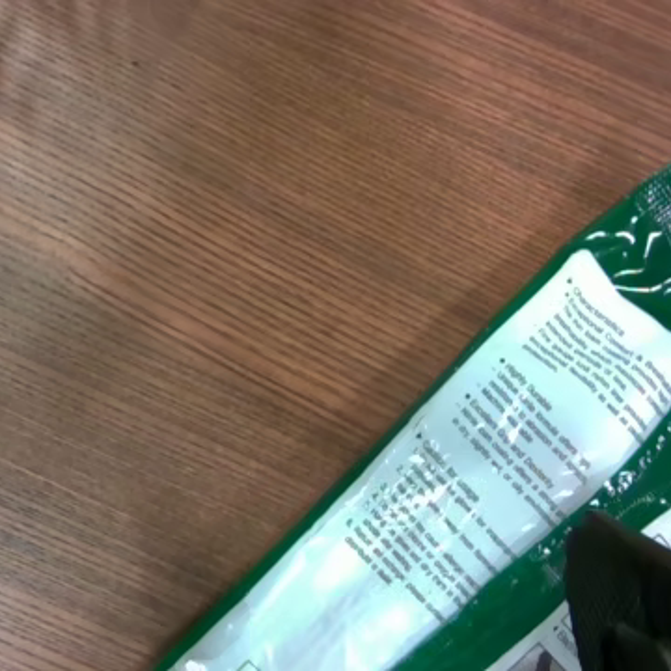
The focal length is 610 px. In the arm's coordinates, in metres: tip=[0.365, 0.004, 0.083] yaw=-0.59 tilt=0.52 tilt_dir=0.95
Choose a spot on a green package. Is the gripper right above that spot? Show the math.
Green package: at (636, 401)
Spot straight below the gripper: (241, 464)
Offset right in the picture ~ 0.117 m
Offset up in the picture ~ 0.022 m
Picture right, in the arm's axes = (cos(yaw), sin(yaw)) = (cos(-0.59), sin(-0.59)) = (0.831, -0.556)
Picture up, in the arm's axes = (-sin(yaw), cos(yaw)) = (0.556, 0.831)
Move = offset right * picture right + offset up * picture up = 0.117 * (0.831, -0.556) + 0.022 * (0.556, 0.831) = (0.109, -0.047) m
New position = tip + move = (0.365, 0.004) + (0.109, -0.047) = (0.474, -0.043) m
Length of the move = sqrt(0.109**2 + (-0.047)**2) = 0.119 m
Lined up (within 0.02 m)? 0.119 >= 0.02, so no
